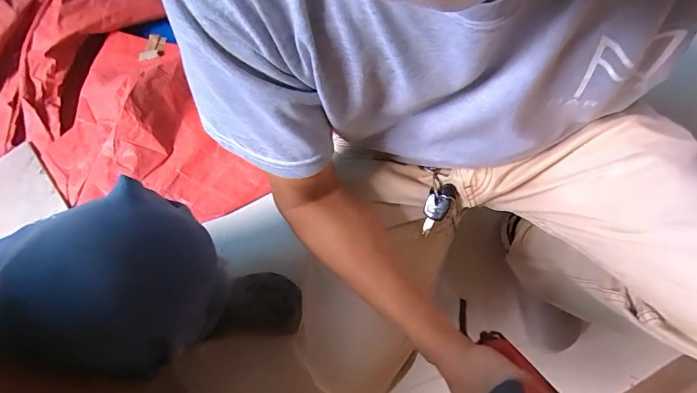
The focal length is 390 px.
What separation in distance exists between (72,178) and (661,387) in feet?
3.79

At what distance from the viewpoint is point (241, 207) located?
0.81 m

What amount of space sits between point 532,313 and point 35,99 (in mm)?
1094

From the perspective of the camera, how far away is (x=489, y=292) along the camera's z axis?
32.80 inches

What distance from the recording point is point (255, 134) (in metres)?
0.32

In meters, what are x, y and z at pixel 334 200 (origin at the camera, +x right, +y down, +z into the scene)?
(-0.014, 0.004, 0.416)

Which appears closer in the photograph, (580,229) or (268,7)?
(268,7)

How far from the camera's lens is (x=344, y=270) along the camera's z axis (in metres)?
0.40

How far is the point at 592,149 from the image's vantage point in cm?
42.4

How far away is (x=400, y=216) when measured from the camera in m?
0.48

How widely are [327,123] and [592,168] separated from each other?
0.29 meters

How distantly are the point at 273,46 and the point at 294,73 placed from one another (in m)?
0.03

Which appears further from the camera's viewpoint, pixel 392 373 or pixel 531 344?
pixel 531 344

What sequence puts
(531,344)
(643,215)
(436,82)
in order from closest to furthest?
(436,82), (643,215), (531,344)

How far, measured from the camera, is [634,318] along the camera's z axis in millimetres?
408

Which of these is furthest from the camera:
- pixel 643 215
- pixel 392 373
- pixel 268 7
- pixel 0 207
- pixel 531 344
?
pixel 0 207

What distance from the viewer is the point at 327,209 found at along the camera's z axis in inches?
16.18

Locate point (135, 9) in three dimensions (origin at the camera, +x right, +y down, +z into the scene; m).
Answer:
(-0.490, -0.428, 0.908)

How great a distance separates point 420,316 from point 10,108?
994mm

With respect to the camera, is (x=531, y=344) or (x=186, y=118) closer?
(x=531, y=344)

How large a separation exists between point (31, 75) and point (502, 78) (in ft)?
3.14

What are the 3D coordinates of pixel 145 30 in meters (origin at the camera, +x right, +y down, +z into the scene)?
(-0.461, -0.377, 0.897)

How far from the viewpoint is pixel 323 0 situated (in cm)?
23.4
